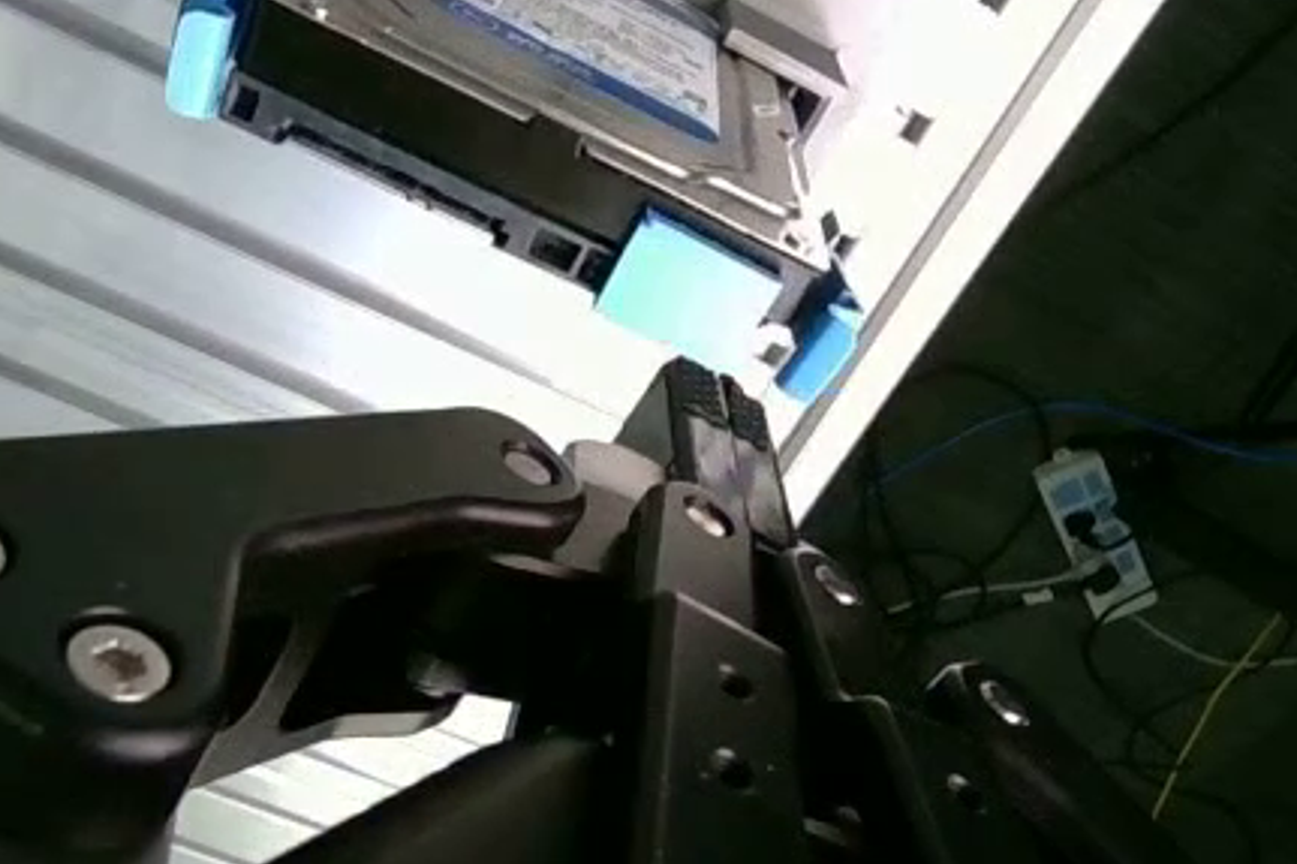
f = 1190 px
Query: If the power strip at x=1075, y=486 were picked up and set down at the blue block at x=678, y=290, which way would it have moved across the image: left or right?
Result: Left.
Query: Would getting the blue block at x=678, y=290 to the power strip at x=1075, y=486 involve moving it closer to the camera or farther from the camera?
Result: Farther.
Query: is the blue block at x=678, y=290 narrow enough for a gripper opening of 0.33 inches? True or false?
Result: False.
